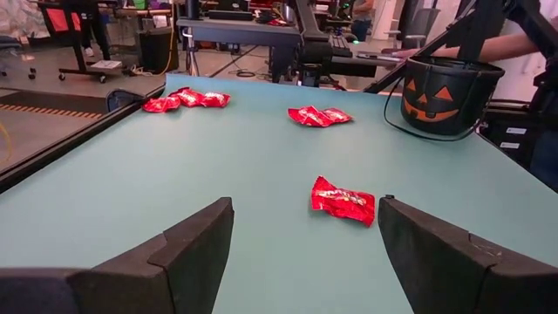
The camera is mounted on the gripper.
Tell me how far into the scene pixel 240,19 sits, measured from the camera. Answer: 113.2 centimetres
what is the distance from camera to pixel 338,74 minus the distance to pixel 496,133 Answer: 26.6 centimetres
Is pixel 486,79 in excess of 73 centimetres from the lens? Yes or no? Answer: no
